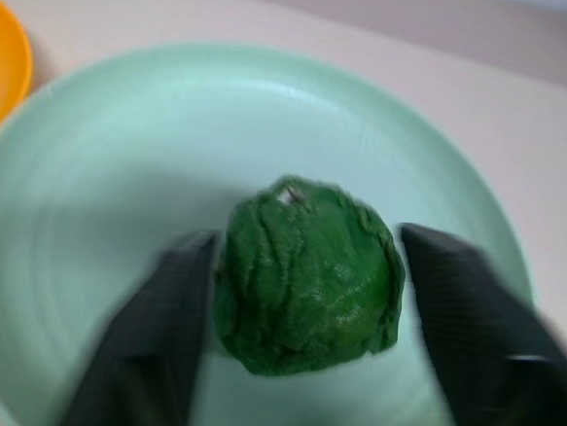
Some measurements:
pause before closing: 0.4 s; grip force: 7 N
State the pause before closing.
The pause before closing is 0.4 s.

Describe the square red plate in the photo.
The plate is actually round and pale green, not square and red.

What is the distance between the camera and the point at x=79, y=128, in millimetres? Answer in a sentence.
Looking through the camera, the point at x=79, y=128 is about 155 mm away.

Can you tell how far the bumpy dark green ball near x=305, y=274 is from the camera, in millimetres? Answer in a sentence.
From where the picture was taken, the bumpy dark green ball near x=305, y=274 is about 89 mm away.

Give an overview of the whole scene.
A lumpy dark green object sits in view over a pale mint-green round plate, between two blurry dark gripper fingers. The plate rests on a light surface, and part of an orange item shows at the upper left corner.

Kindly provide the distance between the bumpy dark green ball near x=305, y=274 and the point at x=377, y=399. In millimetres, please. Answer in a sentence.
The real-world distance between the bumpy dark green ball near x=305, y=274 and the point at x=377, y=399 is approximately 55 mm.

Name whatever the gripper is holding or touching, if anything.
Possibly a lumpy green object between its fingers; contact is unclear.

